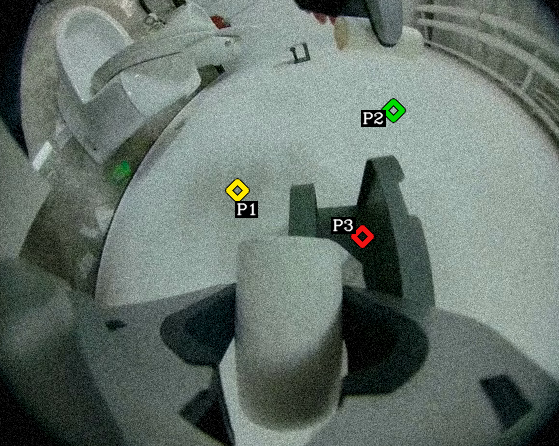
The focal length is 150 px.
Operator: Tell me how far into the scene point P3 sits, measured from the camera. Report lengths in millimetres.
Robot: 156
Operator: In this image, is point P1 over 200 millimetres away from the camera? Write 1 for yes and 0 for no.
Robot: 1
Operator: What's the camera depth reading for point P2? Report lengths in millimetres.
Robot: 214
